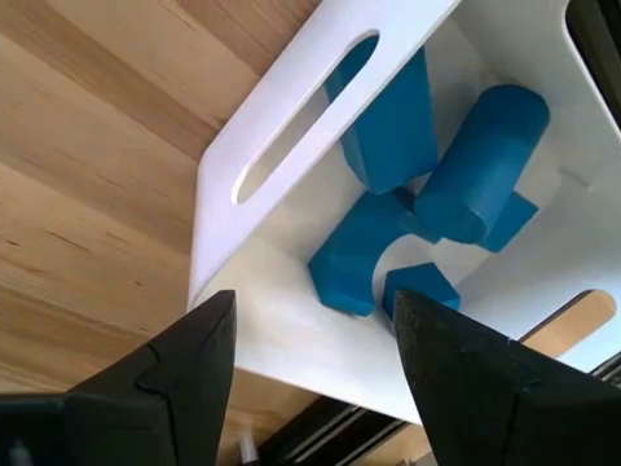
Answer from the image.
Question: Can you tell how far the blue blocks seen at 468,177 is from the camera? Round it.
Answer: Around 16 cm

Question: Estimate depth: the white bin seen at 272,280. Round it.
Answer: Around 19 cm

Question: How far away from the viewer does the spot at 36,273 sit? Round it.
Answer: Around 19 cm

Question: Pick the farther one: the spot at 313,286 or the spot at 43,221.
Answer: The spot at 313,286

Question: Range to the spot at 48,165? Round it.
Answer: Around 16 cm

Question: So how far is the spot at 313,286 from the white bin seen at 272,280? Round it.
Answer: Around 3 cm

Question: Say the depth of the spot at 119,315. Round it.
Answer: Around 22 cm

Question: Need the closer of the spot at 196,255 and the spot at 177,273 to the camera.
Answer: The spot at 196,255

